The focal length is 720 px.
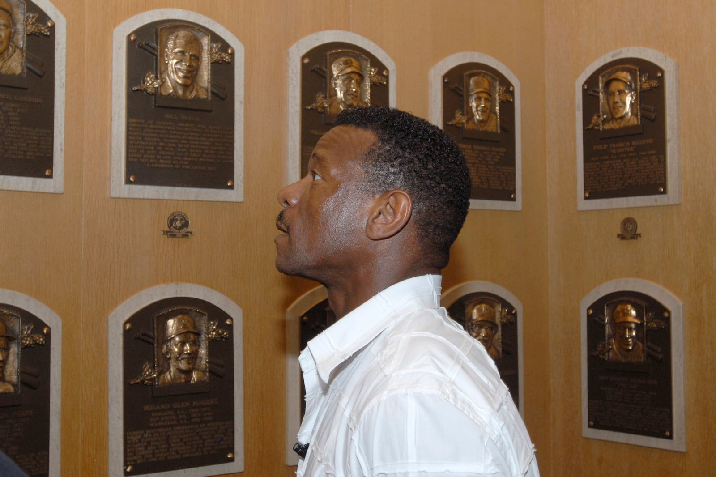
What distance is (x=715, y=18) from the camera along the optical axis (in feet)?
10.3

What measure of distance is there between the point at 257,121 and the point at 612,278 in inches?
71.9

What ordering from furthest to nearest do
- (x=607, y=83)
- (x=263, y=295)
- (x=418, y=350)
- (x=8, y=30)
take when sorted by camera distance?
(x=607, y=83) → (x=263, y=295) → (x=8, y=30) → (x=418, y=350)

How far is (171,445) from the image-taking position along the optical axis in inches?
105

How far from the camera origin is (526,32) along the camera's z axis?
12.1 feet

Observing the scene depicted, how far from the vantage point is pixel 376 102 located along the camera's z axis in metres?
3.21

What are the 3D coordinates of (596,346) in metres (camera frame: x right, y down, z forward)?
(1.15, 0.52, 3.44)

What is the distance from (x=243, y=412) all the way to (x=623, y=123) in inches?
86.4

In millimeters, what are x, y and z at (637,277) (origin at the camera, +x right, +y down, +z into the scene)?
(1305, 180, 3334)

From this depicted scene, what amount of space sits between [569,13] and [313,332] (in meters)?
2.10

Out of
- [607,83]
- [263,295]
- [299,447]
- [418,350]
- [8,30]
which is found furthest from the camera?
[607,83]

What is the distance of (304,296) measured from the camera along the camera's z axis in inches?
117

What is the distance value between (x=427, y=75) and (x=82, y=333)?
191 centimetres

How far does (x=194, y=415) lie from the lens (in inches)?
108

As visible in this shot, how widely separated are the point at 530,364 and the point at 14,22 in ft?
8.89

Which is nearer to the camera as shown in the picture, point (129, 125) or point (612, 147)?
point (129, 125)

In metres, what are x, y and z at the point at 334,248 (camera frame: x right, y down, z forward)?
(-0.05, 0.02, 1.62)

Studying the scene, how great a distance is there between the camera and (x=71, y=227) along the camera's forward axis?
2.55m

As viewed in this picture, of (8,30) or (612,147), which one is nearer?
(8,30)

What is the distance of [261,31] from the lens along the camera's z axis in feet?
9.76

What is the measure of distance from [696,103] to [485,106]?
0.94 m

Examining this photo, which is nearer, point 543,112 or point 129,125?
point 129,125

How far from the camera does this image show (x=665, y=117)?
10.7 ft
